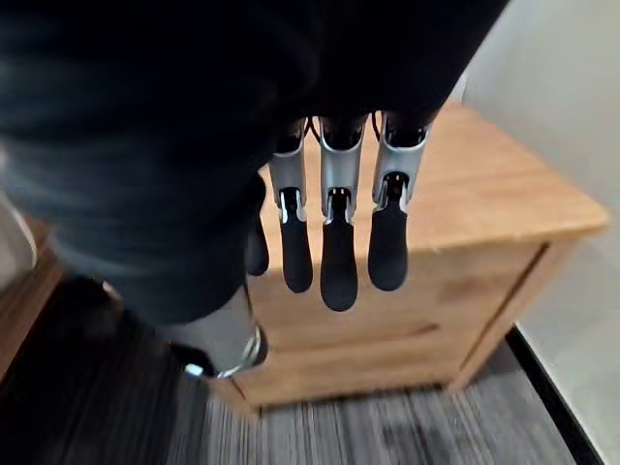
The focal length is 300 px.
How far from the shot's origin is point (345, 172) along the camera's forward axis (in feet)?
0.401

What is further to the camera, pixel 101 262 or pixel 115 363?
pixel 115 363

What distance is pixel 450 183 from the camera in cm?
35.9

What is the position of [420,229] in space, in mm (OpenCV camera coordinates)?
(126, -18, 307)

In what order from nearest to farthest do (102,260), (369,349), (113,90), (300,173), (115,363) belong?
(113,90)
(102,260)
(300,173)
(369,349)
(115,363)

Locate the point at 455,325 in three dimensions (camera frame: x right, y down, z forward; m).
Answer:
(0.216, 0.105, 0.414)

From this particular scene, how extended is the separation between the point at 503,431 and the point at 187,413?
588 millimetres

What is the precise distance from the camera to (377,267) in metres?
0.121

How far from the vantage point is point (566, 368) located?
1.712 feet

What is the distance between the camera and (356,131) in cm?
11.2

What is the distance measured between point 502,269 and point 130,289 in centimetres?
36.1

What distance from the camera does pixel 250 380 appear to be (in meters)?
0.520

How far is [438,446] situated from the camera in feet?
1.741

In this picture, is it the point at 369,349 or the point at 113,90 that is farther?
the point at 369,349

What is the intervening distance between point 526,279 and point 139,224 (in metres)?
0.398

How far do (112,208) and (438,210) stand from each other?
0.327 metres

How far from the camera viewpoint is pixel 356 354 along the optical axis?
0.459 m
